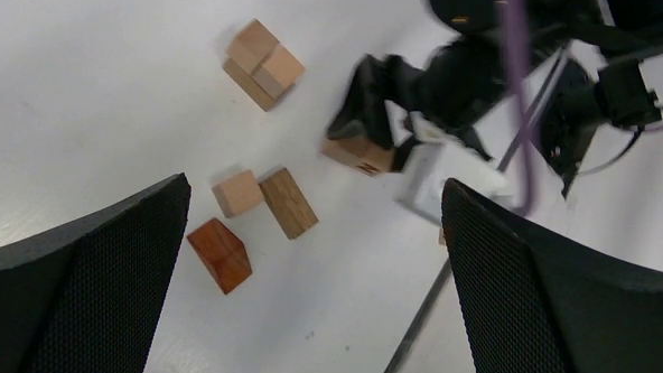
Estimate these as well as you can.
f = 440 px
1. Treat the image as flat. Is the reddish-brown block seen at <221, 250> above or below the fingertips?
below
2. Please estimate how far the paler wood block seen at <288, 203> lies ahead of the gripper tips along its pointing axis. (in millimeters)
122 mm
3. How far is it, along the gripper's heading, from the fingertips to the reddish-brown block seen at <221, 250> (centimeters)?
6.8 cm
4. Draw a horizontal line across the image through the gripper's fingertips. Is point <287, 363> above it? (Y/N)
N
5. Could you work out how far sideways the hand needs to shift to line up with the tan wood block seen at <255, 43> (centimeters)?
left 5.9 cm
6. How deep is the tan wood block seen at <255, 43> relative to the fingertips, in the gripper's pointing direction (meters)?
0.209 m
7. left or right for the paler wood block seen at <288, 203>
left
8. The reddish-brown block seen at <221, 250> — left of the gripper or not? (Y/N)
Y
